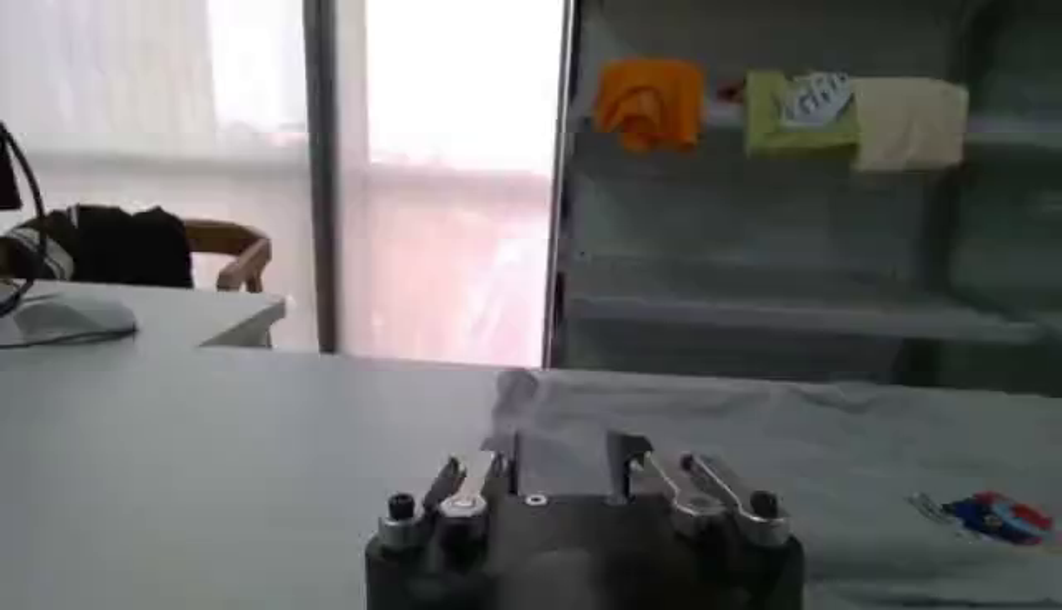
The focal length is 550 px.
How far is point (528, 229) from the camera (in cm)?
160.4
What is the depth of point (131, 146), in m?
1.639
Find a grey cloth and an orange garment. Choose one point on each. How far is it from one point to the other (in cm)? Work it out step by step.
Grey cloth: at (850, 448), depth ≈ 39.5 cm
Orange garment: at (651, 93), depth ≈ 91.8 cm
Offset across the image ≈ 46.2 cm
Depth offset = 91.8 - 39.5 = 52.3 cm
Distance = sqrt(offset across the image^2 + depth offset^2) = sqrt(46.2^2 + 52.3^2) = 69.8 cm
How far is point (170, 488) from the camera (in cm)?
31.7
